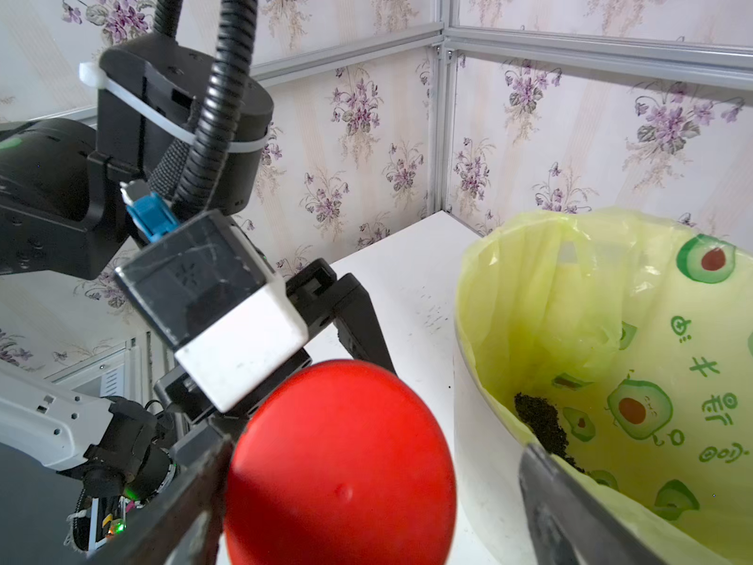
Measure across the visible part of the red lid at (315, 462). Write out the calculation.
True size ≈ 5.6 cm
Edge pixels: (231, 462), (451, 462)
Size in the image = 451 − 231 = 220 px
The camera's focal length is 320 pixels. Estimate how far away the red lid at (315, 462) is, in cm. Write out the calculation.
Depth = focal length × true size ÷ size in the image = 320 × 5.6 ÷ 220 = 8.1 cm
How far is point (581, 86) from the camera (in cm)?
51.0
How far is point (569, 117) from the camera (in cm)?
54.0
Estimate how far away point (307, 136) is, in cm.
65.0
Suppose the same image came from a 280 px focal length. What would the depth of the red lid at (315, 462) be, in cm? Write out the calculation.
Depth = focal length × true size ÷ size in the image = 280 × 5.6 ÷ 220 = 7.1 cm
